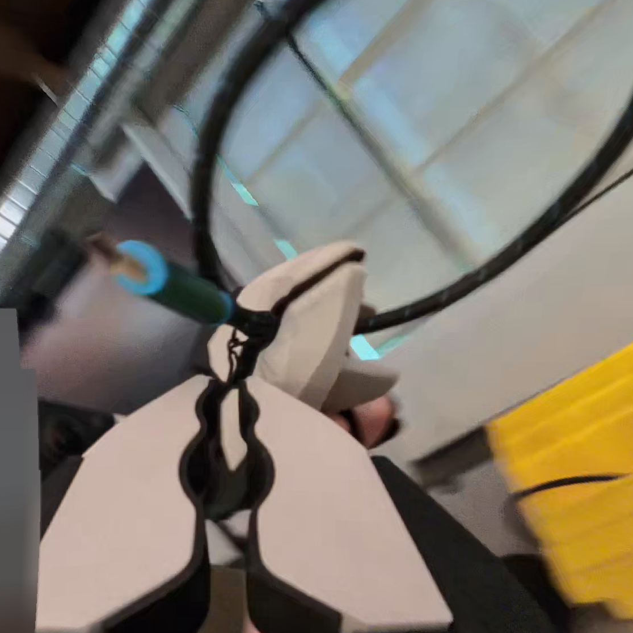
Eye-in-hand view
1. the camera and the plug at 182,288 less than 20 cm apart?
yep
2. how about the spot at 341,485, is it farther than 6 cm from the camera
yep
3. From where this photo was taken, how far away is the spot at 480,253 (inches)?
112.1 in
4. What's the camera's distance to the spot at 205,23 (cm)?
292.8 cm
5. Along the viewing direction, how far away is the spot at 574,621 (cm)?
35.0 cm
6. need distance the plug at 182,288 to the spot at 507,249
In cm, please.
11.8 cm
